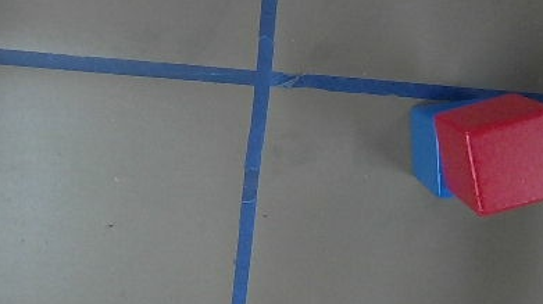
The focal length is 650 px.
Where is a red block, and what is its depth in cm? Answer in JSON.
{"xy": [499, 143], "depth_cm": 33.6}
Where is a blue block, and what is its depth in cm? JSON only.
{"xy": [425, 142], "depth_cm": 40.3}
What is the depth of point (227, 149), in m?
0.431
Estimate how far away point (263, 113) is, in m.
0.425
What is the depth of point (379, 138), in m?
0.431
